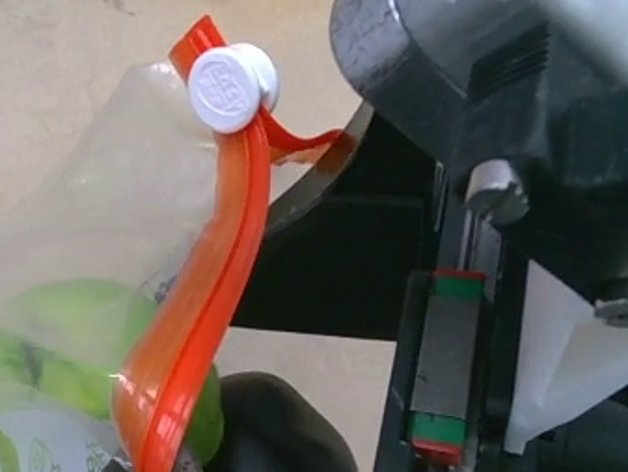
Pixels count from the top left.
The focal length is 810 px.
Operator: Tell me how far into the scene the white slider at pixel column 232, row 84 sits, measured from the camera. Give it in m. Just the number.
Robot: 0.16
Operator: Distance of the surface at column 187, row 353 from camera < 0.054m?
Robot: No
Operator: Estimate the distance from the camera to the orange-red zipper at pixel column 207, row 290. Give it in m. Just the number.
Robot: 0.13
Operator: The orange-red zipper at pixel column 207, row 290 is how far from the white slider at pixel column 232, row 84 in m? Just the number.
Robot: 0.04
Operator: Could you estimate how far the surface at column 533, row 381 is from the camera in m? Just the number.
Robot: 0.14
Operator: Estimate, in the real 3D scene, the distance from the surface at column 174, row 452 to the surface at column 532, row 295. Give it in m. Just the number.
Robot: 0.07
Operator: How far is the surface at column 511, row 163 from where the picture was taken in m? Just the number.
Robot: 0.09
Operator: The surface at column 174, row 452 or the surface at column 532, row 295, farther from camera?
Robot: surface at column 532, row 295
